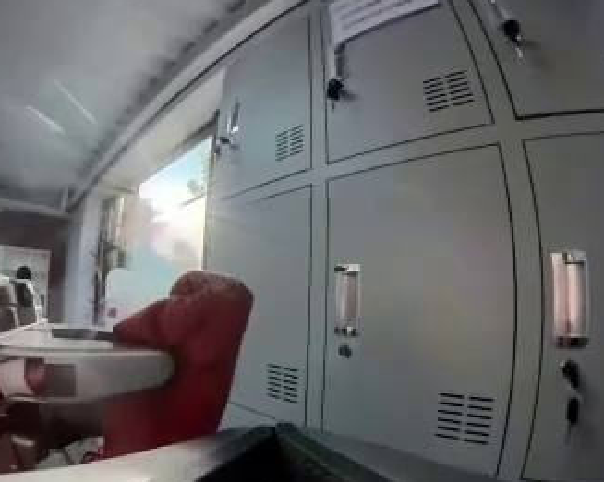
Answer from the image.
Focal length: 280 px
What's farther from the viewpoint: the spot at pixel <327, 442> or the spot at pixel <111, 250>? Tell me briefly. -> The spot at pixel <111, 250> is more distant.
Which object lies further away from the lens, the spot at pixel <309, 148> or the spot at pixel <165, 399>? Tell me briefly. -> The spot at pixel <309, 148> lies farther out.
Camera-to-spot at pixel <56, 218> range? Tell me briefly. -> It's roughly 324.6 cm from the lens.
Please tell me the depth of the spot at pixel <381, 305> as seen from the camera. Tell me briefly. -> Somewhere near 37.8 cm.
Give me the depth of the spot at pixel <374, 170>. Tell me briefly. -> It's roughly 42.8 cm from the lens.
